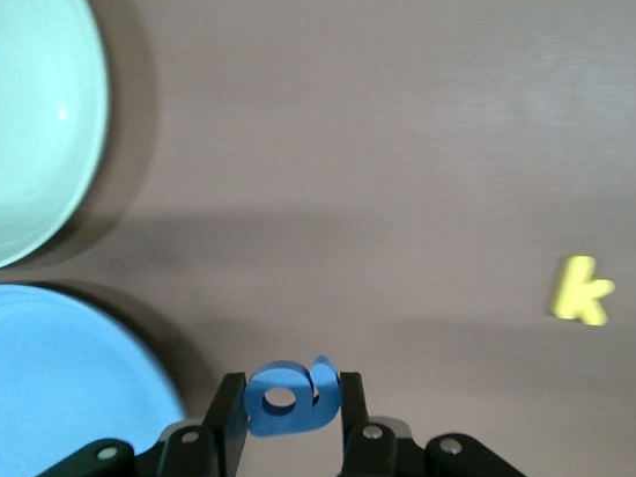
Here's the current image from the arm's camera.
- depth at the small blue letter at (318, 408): 15 centimetres
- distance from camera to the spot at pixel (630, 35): 21 centimetres
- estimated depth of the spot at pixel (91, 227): 27 centimetres
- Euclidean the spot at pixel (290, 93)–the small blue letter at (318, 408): 16 centimetres
